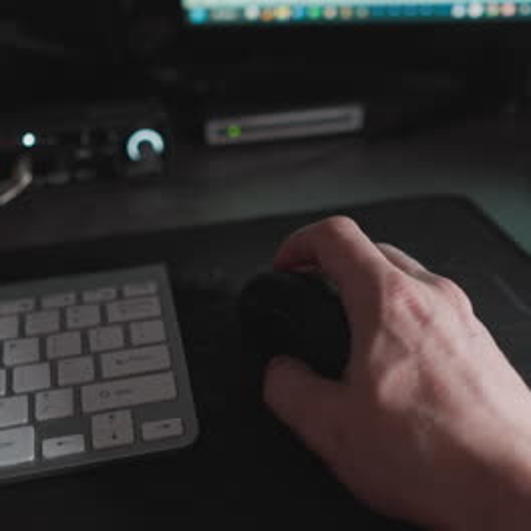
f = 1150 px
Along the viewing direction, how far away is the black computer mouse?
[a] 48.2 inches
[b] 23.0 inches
b
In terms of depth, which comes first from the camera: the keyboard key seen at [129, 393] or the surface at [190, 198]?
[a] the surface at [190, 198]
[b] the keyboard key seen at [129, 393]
b
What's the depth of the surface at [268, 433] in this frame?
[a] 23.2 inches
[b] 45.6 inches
a
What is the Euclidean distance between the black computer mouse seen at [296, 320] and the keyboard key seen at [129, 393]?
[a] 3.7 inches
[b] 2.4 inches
a
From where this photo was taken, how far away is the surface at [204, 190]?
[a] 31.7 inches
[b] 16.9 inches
a
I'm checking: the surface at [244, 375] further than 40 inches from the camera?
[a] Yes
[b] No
b
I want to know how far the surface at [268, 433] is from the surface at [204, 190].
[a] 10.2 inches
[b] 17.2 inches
a
